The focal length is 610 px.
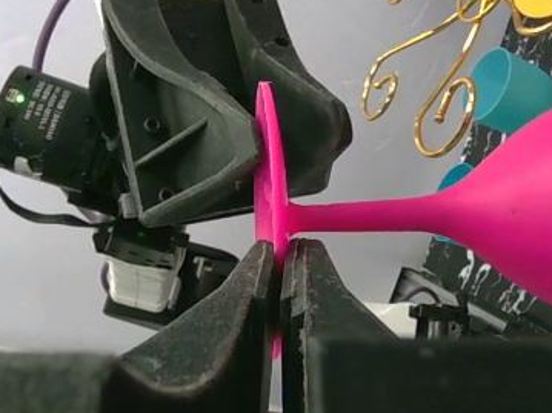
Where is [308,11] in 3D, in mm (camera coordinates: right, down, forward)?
(49, -291, 888)

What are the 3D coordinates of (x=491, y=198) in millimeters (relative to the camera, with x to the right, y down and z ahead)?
(59, -2, 162)

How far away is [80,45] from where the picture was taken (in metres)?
0.826

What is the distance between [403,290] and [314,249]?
88.1 cm

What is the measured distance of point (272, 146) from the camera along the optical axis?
0.537 feet

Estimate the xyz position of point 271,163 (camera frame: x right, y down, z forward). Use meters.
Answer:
(-0.001, -0.012, 0.165)

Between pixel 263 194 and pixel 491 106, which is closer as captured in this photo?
pixel 263 194

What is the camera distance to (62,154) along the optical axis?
1.042 feet

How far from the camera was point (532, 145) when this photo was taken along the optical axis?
163mm

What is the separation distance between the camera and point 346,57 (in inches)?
35.92

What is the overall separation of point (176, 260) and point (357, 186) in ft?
1.905

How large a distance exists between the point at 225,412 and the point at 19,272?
0.874 m

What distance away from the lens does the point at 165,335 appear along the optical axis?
0.087m

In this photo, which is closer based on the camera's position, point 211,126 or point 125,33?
point 211,126

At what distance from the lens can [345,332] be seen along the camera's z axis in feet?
0.280

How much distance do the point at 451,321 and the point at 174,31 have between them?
0.493 metres

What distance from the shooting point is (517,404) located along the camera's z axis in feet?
0.104

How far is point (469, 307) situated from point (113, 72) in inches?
26.35

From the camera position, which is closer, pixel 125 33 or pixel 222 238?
pixel 125 33

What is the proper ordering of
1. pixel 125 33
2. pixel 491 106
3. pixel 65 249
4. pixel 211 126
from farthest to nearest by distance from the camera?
pixel 65 249 > pixel 491 106 > pixel 125 33 > pixel 211 126

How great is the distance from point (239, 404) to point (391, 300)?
95.8cm

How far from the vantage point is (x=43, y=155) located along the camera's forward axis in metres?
0.316

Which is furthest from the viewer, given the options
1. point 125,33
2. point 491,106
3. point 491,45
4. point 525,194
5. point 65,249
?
point 491,45
